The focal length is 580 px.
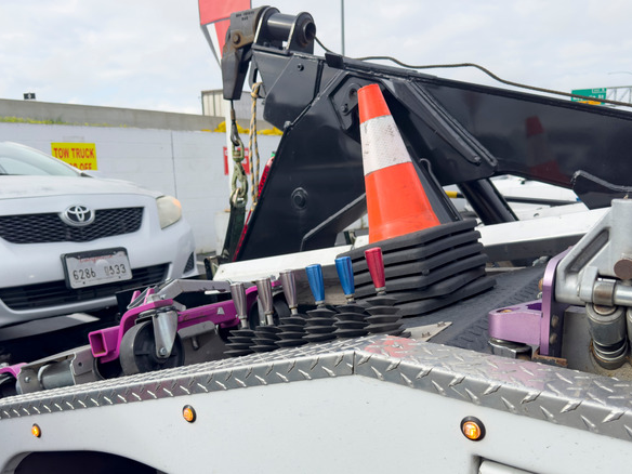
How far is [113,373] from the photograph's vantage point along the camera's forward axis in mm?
1973

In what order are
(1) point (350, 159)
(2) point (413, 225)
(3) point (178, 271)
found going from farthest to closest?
(3) point (178, 271) → (1) point (350, 159) → (2) point (413, 225)

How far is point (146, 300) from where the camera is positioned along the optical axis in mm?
1918

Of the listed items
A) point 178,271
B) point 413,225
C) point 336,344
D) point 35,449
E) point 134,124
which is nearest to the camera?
point 336,344

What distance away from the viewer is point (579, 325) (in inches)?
44.6

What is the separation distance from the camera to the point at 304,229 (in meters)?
2.80

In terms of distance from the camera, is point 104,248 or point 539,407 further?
point 104,248

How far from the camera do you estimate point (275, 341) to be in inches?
61.8

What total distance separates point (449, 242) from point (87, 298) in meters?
1.95

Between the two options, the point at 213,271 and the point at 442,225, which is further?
the point at 213,271

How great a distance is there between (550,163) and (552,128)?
0.15 metres

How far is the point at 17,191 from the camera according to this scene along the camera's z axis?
304cm

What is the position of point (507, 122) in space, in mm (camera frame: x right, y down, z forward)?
(809, -483, 2429)

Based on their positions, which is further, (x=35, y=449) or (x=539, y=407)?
(x=35, y=449)

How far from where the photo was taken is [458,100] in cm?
248

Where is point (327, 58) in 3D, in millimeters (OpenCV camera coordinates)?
(51, -796, 2576)

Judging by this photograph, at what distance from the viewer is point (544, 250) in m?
2.16

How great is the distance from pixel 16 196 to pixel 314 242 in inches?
60.3

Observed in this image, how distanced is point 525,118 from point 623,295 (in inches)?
62.7

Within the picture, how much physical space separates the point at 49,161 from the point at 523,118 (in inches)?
125

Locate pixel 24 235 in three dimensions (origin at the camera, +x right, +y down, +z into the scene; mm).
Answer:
(-1432, -8, 2851)

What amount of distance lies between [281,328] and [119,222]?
2028 millimetres

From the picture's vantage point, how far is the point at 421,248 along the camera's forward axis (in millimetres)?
1760
